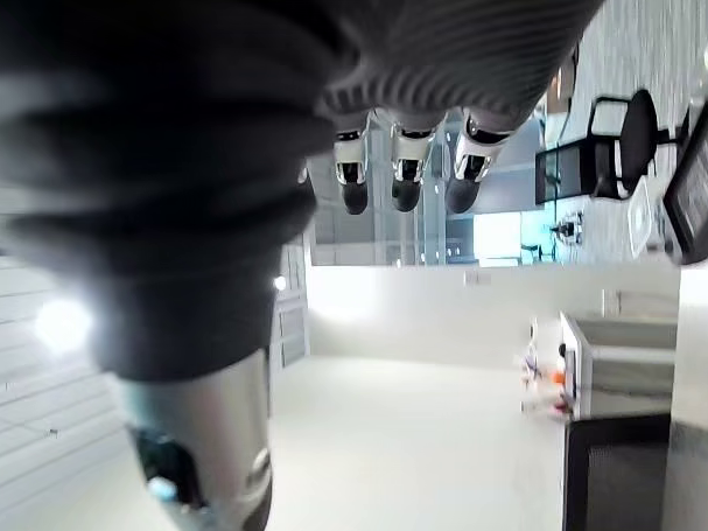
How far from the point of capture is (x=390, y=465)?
1423mm

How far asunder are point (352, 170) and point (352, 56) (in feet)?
0.396

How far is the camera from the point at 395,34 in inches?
2.53

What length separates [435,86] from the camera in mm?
76

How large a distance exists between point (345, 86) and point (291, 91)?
0.083 feet

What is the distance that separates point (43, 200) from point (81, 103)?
15 mm

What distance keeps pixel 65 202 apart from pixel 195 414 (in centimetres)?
3.8

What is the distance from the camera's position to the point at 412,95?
0.257ft

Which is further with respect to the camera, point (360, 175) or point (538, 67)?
point (360, 175)

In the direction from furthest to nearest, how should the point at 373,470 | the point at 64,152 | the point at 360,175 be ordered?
the point at 373,470 → the point at 360,175 → the point at 64,152

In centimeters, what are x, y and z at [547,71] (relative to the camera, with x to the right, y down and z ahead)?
(4.1, -4.1, 7.7)

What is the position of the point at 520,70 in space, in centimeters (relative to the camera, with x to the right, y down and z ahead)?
(3.4, -4.0, 7.5)

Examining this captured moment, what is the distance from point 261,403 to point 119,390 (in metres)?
0.025

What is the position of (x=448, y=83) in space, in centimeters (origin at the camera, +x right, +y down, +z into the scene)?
(2.0, -3.8, 7.6)

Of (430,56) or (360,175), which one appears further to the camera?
(360,175)

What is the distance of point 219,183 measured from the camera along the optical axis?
51 millimetres

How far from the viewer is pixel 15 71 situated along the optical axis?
43mm

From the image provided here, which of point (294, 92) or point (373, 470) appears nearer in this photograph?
point (294, 92)

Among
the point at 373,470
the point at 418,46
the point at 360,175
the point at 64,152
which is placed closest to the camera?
the point at 64,152

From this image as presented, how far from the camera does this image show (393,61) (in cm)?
7.0

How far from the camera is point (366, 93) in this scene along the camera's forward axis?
0.078 m

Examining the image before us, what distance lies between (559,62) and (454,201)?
0.116 meters

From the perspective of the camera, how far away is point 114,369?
2.27 inches
